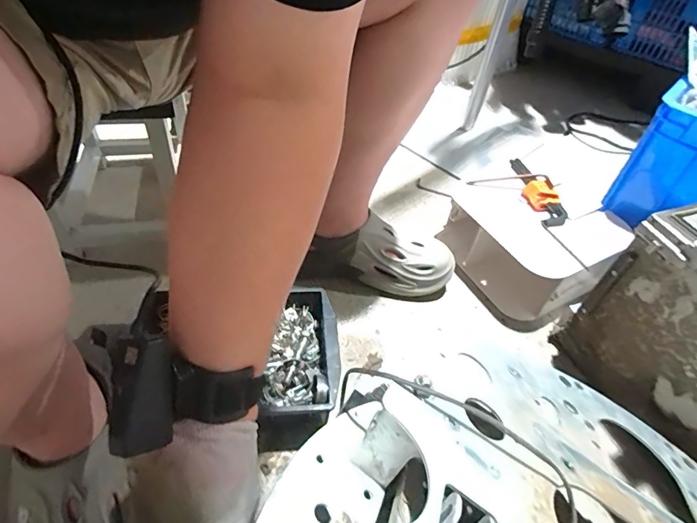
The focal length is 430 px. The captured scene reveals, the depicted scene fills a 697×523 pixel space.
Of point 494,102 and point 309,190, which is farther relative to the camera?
point 494,102

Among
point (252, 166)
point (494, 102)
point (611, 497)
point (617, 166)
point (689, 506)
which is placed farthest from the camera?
point (494, 102)

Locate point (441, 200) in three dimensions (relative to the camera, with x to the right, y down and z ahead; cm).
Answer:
(19.2, -12.8, 87.6)

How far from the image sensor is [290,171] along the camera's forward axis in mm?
269

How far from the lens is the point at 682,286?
1.575 ft

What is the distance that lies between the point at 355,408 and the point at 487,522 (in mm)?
149

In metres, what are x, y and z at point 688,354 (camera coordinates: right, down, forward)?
(0.380, 0.102, 0.491)

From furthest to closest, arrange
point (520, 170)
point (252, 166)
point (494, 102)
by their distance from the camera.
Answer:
point (494, 102) > point (520, 170) > point (252, 166)

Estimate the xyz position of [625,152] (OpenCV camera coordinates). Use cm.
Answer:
(68.5, -27.3, 104.8)

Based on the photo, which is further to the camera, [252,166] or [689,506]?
[689,506]

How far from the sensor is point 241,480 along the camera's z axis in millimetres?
300

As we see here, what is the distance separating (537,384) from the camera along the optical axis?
18.10 inches

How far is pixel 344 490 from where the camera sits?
0.341 meters

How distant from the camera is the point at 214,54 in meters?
0.245

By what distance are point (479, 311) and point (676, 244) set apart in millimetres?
292

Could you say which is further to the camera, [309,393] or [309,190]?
[309,393]

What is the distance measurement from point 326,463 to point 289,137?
0.255 m

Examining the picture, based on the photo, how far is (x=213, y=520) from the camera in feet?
0.933

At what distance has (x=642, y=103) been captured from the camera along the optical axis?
1.194m

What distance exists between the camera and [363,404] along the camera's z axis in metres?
0.411

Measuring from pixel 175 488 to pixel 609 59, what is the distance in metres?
1.491

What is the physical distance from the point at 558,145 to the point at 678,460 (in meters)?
0.808
